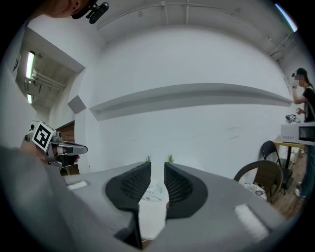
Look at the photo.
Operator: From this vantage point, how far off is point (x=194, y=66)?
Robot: 57.2 centimetres
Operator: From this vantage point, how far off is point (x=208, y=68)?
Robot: 54.4 centimetres
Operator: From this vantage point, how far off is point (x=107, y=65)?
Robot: 79.0 centimetres
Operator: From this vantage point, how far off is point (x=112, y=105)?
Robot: 84.5 centimetres
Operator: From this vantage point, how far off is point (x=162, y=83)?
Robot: 60.7 centimetres
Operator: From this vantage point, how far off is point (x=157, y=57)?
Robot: 65.2 centimetres
